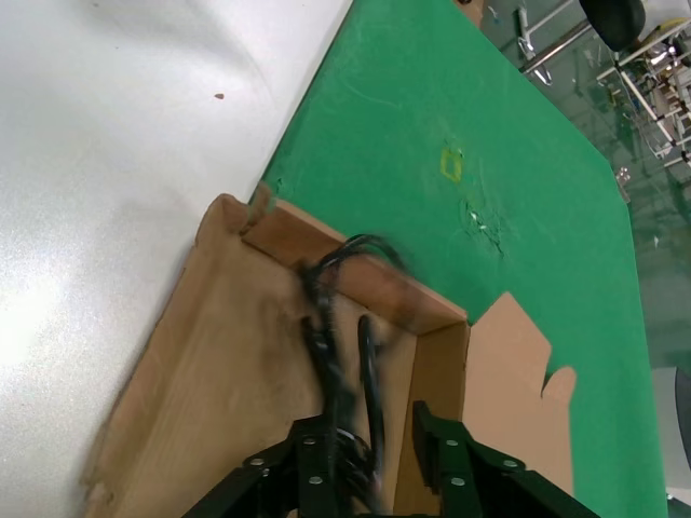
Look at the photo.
Q: Calculate the distance from the box wall at pixel (356,275) to point (606,254). Give it in millimeters. Tell me briefly.
A: Approximately 514 millimeters.
Q: How far is point (246,451) located from point (122,105)? Give it in millimeters. Tell me briefly.
A: Around 238 millimeters, point to point.
Q: Tell me which of point (233,213) and the box wall at pixel (356,275) is more distant from the lens. Answer in a sentence.
A: It's the box wall at pixel (356,275).
